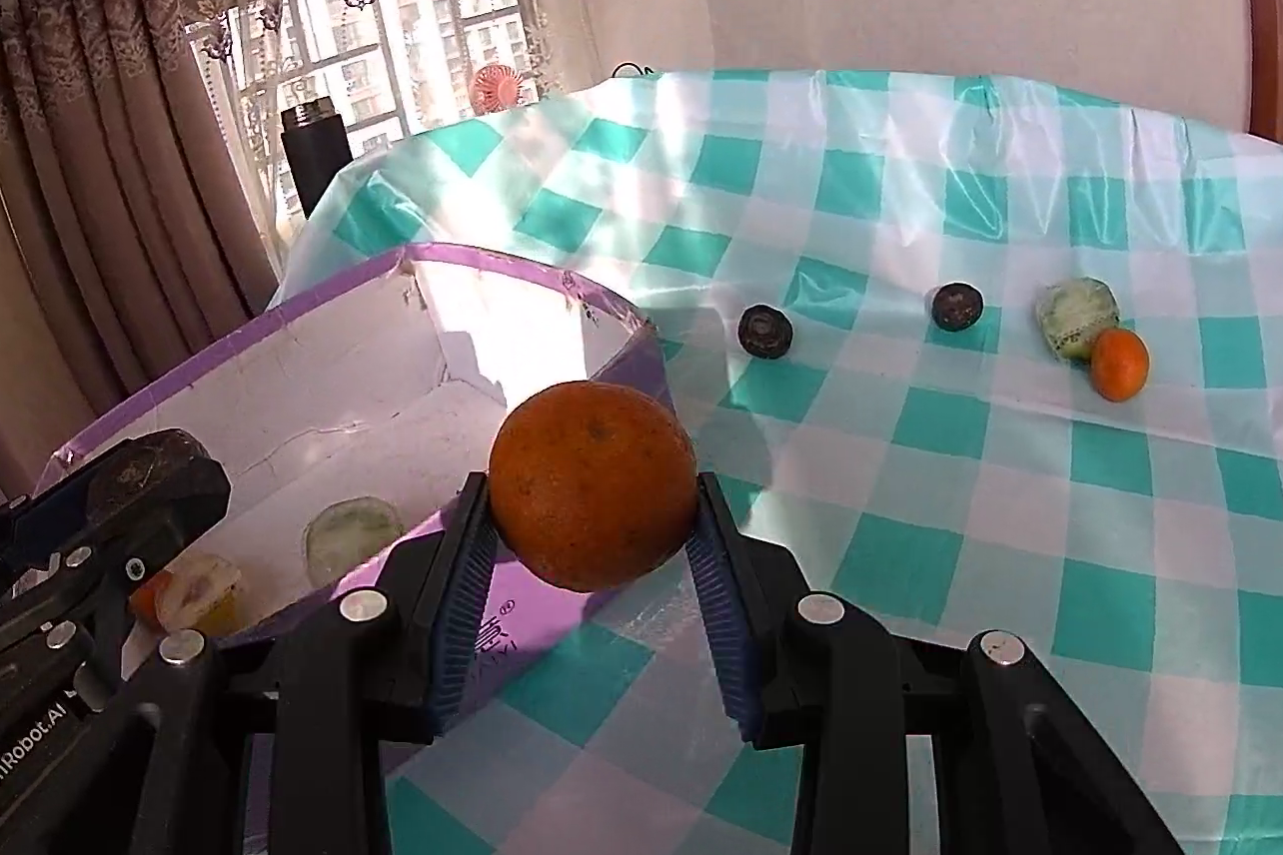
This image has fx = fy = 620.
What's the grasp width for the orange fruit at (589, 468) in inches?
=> 1.5
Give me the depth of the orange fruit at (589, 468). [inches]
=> 4.1
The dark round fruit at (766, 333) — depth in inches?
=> 16.1
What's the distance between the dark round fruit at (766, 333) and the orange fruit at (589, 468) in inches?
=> 13.0
